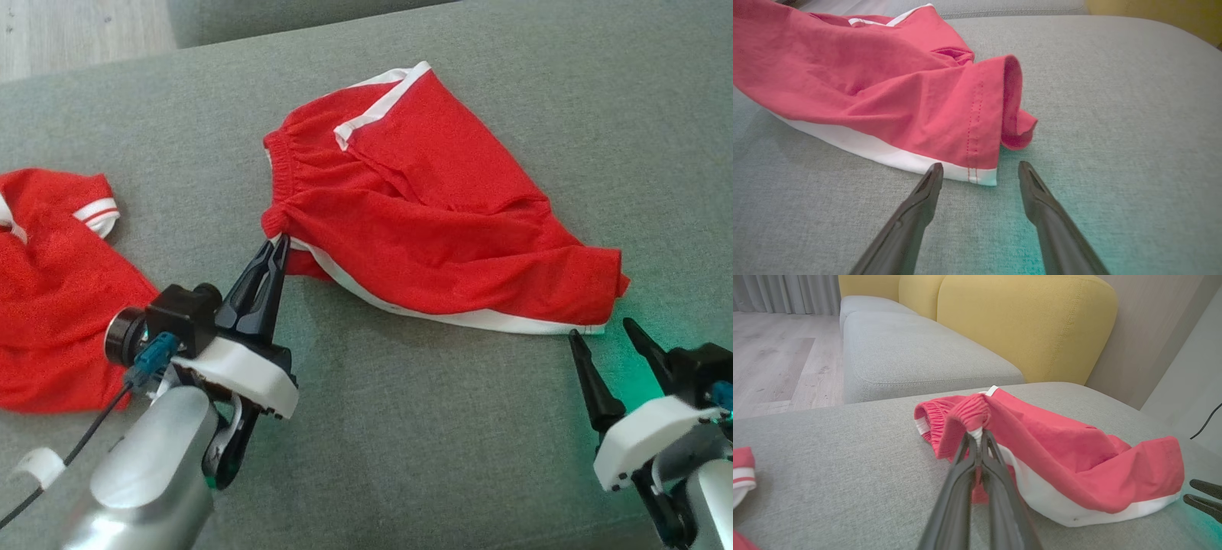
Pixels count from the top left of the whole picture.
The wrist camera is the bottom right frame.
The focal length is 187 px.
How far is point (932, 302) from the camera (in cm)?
138.2
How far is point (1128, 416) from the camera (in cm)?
43.3
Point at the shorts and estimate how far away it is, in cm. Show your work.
Pixel: (1062, 454)
Endpoints: (916, 423), (1176, 498)
Size in the image = sqrt((1176 - 916)^2 + (498 - 423)^2) = 271 px
Actual size: about 31.6 cm
Distance from the camera = focal length * actual size / size in the image = 187 * 31.6 / 271 = 21.8 cm
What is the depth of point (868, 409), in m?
0.263
